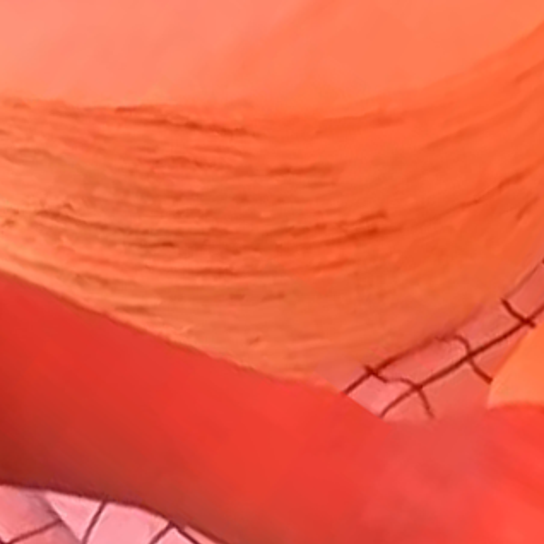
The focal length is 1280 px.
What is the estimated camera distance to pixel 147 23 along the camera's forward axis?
590mm

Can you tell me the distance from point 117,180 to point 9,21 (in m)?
0.124

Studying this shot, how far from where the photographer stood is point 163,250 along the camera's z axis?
571 millimetres

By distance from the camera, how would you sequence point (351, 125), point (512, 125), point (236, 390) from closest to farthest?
point (236, 390) < point (351, 125) < point (512, 125)

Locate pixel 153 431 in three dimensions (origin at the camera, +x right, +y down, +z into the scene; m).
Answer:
(-0.037, 0.049, 0.397)

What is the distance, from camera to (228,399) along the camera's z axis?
0.400 meters

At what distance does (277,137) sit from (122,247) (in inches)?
3.76

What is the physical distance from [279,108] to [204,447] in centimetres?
17.7

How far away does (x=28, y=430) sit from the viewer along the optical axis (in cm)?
40.4

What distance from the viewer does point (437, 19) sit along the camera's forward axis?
0.582m

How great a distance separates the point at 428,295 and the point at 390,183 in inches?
3.06

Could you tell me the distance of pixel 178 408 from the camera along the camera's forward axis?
0.398 metres

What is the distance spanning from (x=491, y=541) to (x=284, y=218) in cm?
24.2

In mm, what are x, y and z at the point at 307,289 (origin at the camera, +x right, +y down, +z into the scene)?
(16, 8, 590)

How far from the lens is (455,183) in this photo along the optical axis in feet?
1.925

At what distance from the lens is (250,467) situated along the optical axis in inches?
15.23

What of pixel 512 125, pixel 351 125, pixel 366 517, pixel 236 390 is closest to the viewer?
pixel 366 517

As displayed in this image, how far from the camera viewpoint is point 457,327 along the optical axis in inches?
25.02

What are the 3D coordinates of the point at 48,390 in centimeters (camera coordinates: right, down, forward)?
(-7.0, 3.7, 40.2)

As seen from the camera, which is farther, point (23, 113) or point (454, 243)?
point (454, 243)

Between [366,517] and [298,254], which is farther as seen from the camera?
[298,254]

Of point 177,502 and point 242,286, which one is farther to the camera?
point 242,286

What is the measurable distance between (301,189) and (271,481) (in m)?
0.193
